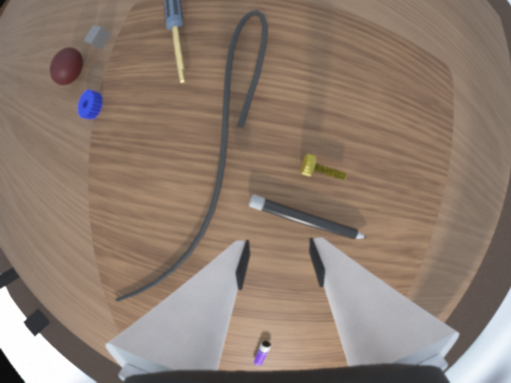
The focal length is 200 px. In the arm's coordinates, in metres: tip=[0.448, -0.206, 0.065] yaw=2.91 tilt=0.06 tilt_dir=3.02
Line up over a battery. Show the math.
Battery: at (262, 352)
Where the gripper would land: (276, 229)
Gap right in the picture ≈ -0.021 m
Gap up in the picture ≈ -0.144 m
Picture right, in the arm's axes = (cos(yaw), sin(yaw)) = (cos(2.91), sin(2.91)) = (-0.973, 0.230)
Picture up, in the arm's axes = (-sin(yaw), cos(yaw)) = (-0.230, -0.973)
Move = gap right × picture right + gap up × picture up = -0.021 × (-0.973, 0.230) + (-0.144) × (-0.230, -0.973) = (0.054, 0.135) m
Goal = tip + move = (0.448, -0.206) + (0.054, 0.135) = (0.502, -0.071) m
Distance to move = √(0.054² + 0.135²) = 0.145 m
Lined up already (within 0.02 m)? 0.145 ≥ 0.02, so no
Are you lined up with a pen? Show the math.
Pen: at (304, 218)
Where the gripper would land: (276, 229)
Gap right in the picture ≈ 0.019 m
Gap up in the picture ≈ 0.011 m
Picture right, in the arm's axes = (cos(yaw), sin(yaw)) = (cos(2.91), sin(2.91)) = (-0.973, 0.230)
Picture up, in the arm's axes = (-sin(yaw), cos(yaw)) = (-0.230, -0.973)
Move = gap right × picture right + gap up × picture up = 0.019 × (-0.973, 0.230) + 0.011 × (-0.230, -0.973) = (-0.021, -0.006) m
Goal = tip + move = (0.448, -0.206) + (-0.021, -0.006) = (0.427, -0.212) m
Distance to move = √((-0.021)² + (-0.006)²) = 0.022 m
Lined up (within 0.02 m)? 0.022 ≥ 0.02, so no
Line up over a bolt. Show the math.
Bolt: at (319, 168)
Where the gripper would land: (276, 229)
Gap right in the picture ≈ 0.030 m
Gap up in the picture ≈ 0.045 m
Picture right, in the arm's axes = (cos(yaw), sin(yaw)) = (cos(2.91), sin(2.91)) = (-0.973, 0.230)
Picture up, in the arm's axes = (-sin(yaw), cos(yaw)) = (-0.230, -0.973)
Move = gap right × picture right + gap up × picture up = 0.030 × (-0.973, 0.230) + 0.045 × (-0.230, -0.973) = (-0.040, -0.037) m
Goal = tip + move = (0.448, -0.206) + (-0.040, -0.037) = (0.408, -0.243) m
Distance to move = √((-0.040)² + (-0.037)²) = 0.054 m
Lined up already (within 0.02 m)? 0.054 ≥ 0.02, so no
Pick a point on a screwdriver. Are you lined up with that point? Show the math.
Screwdriver: at (173, 25)
Where the gripper would land: (276, 229)
Gap right in the picture ≈ -0.074 m
Gap up in the picture ≈ 0.165 m
Picture right, in the arm's axes = (cos(yaw), sin(yaw)) = (cos(2.91), sin(2.91)) = (-0.973, 0.230)
Picture up, in the arm's axes = (-sin(yaw), cos(yaw)) = (-0.230, -0.973)
Move = gap right × picture right + gap up × picture up = -0.074 × (-0.973, 0.230) + 0.165 × (-0.230, -0.973) = (0.034, -0.178) m
Goal = tip + move = (0.448, -0.206) + (0.034, -0.178) = (0.482, -0.384) m
Distance to move = √(0.034² + (-0.178)²) = 0.181 m
Lined up (within 0.02 m)? 0.181 ≥ 0.02, so no
